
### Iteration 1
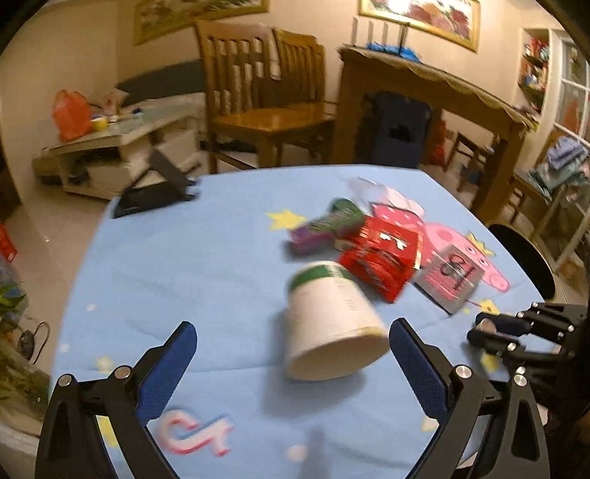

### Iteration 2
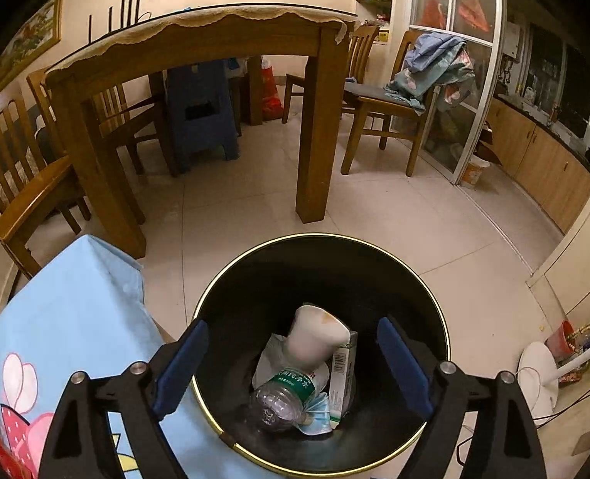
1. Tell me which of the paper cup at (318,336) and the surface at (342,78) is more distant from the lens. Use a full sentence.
Ranking the paper cup at (318,336) and the surface at (342,78) by depth, the farther comes out as the surface at (342,78).
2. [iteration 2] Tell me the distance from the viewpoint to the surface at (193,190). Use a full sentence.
The camera sees the surface at (193,190) at a depth of 1086 mm.
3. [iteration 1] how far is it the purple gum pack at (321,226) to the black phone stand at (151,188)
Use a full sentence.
The direct distance between the purple gum pack at (321,226) and the black phone stand at (151,188) works out to 273 mm.
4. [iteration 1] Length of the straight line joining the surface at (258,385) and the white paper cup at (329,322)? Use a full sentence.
The distance from the surface at (258,385) to the white paper cup at (329,322) is 74 mm.
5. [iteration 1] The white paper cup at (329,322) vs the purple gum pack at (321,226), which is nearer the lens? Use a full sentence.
Between the white paper cup at (329,322) and the purple gum pack at (321,226), the lens is nearest to the white paper cup.
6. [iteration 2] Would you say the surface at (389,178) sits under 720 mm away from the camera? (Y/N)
N
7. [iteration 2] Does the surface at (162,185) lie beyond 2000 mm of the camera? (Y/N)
N
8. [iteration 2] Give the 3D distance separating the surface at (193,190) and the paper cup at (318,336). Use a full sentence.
A straight line from the surface at (193,190) to the paper cup at (318,336) would be 1036 mm long.
